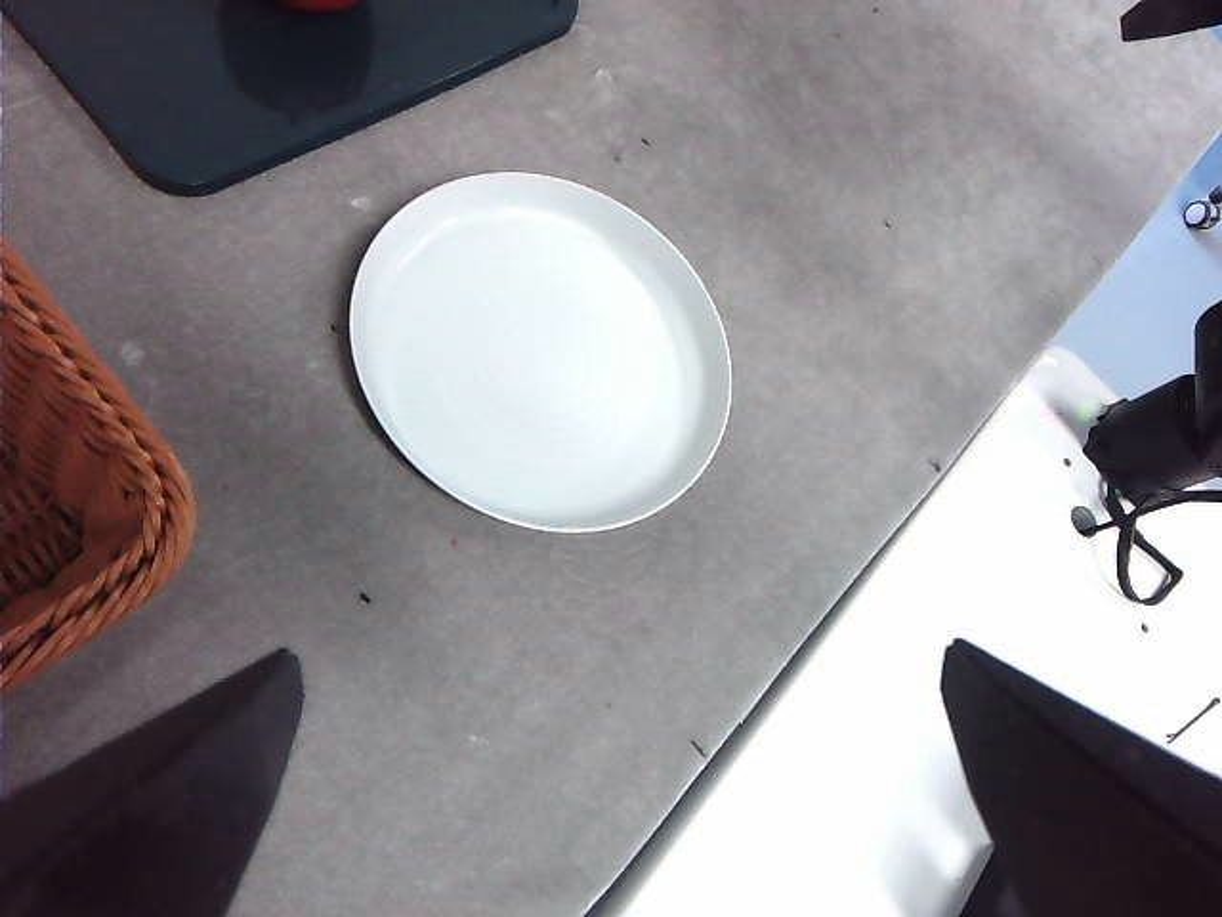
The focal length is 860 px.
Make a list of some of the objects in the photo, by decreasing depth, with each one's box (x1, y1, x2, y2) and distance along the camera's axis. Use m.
- white plate: [351, 174, 731, 533], 0.424 m
- dark gray tray: [0, 0, 579, 195], 0.397 m
- brown wicker basket: [0, 241, 197, 690], 0.302 m

